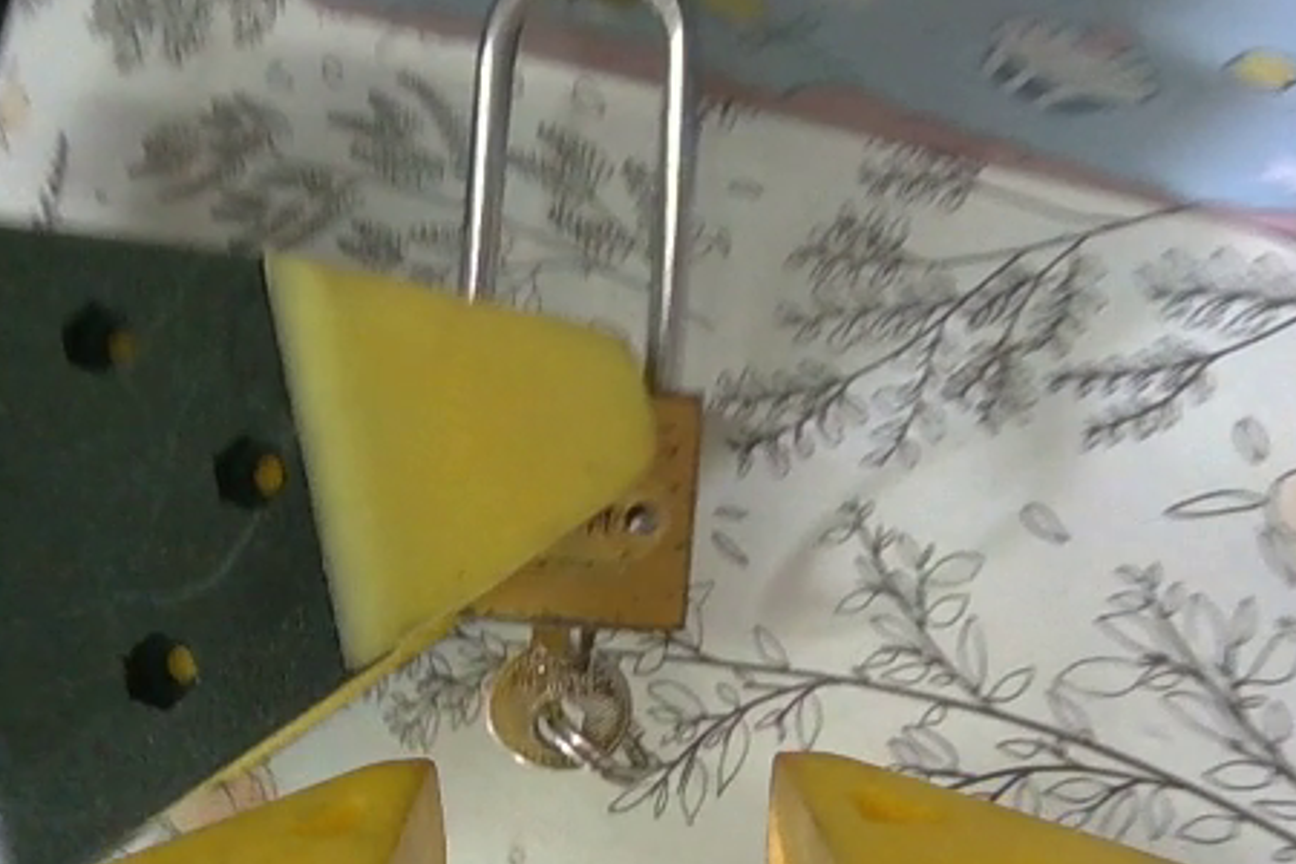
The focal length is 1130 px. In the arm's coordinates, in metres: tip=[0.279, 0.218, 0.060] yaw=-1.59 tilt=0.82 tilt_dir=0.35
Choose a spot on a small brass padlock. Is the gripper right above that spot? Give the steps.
Small brass padlock: pixel (637, 537)
Going straight down, the gripper lands at: (745, 790)
Gap right in the image: about -0.002 m
Gap up in the image: about 0.026 m
Image right, in the arm's axes = (cos(yaw), sin(yaw)) = (cos(-1.59), sin(-1.59)) = (-0.019, -1.000)
Image up, in the arm's axes = (-sin(yaw), cos(yaw)) = (1.000, -0.019)
Move = gap right * image right + gap up * image up = -0.002 * (-0.019, -1.000) + 0.026 * (1.000, -0.019) = (0.026, 0.002) m
Target = tip + move = (0.279, 0.218) + (0.026, 0.002) = (0.305, 0.220) m
Length of the move = sqrt(0.026^2 + 0.002^2) = 0.026 m
Lined up (within 0.02 m)? 0.026 >= 0.02, so no
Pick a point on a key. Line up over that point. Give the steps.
Key: pixel (565, 709)
Going straight down, the gripper lands at: (745, 790)
Gap right in the image: about -0.020 m
Gap up in the image: about 0.010 m
Image right, in the arm's axes = (cos(yaw), sin(yaw)) = (cos(-1.59), sin(-1.59)) = (-0.019, -1.000)
Image up, in the arm's axes = (-sin(yaw), cos(yaw)) = (1.000, -0.019)
Move = gap right * image right + gap up * image up = -0.020 * (-0.019, -1.000) + 0.010 * (1.000, -0.019) = (0.010, 0.020) m
Target = tip + move = (0.279, 0.218) + (0.010, 0.020) = (0.289, 0.238) m
Length of the move = sqrt(0.010^2 + 0.020^2) = 0.022 m
Lined up already (within 0.02 m)? 0.022 >= 0.02, so no
